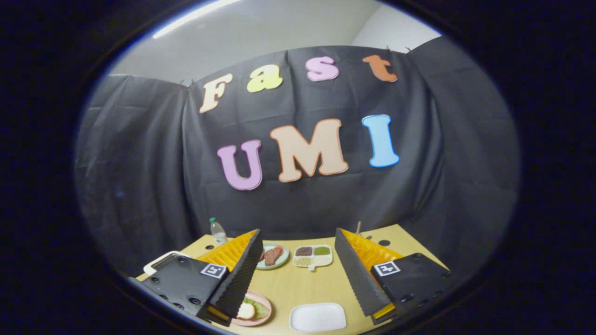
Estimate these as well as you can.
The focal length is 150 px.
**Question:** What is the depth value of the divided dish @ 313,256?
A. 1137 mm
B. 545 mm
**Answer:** B

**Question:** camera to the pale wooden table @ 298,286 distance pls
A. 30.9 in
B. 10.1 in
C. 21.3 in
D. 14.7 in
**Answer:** D

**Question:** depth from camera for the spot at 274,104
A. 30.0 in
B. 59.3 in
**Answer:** A

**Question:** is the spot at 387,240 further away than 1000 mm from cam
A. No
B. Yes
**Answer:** A

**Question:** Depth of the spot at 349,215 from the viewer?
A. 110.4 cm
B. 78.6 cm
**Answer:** B

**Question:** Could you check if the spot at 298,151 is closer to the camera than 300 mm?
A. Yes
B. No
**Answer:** B

